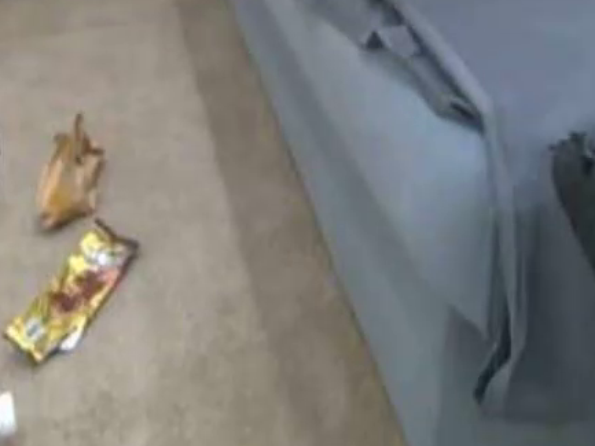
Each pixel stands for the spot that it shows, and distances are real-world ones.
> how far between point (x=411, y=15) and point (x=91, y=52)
Somewhere around 38.4 inches.
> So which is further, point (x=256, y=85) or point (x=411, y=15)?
Point (x=256, y=85), I'd say.
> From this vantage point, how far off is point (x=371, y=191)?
26.3 inches, roughly.
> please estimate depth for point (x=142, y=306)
Roughly 33.9 inches from the viewpoint.
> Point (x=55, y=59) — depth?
Around 54.8 inches.
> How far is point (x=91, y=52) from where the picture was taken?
Looks like 55.6 inches.
